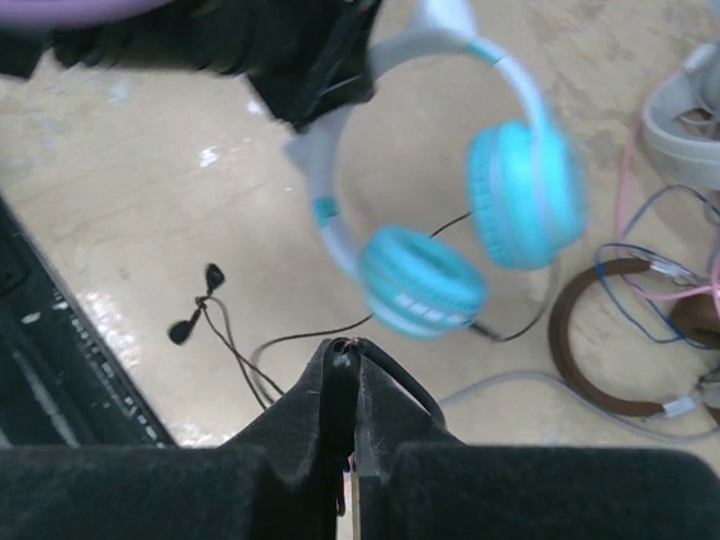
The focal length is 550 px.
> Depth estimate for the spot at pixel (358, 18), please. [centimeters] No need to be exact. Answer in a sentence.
The distance from the camera to the spot at pixel (358, 18) is 28 centimeters.
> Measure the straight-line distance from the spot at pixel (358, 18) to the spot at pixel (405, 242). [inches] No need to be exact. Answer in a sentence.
The spot at pixel (358, 18) and the spot at pixel (405, 242) sit about 6 inches from each other.
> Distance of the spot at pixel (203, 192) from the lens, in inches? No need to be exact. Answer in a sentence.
Along the camera's viewing axis, the spot at pixel (203, 192) is 21 inches out.
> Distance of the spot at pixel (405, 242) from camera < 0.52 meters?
Yes
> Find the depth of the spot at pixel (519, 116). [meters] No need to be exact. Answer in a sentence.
The spot at pixel (519, 116) has a depth from the camera of 0.56 meters.
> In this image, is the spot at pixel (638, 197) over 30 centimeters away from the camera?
Yes
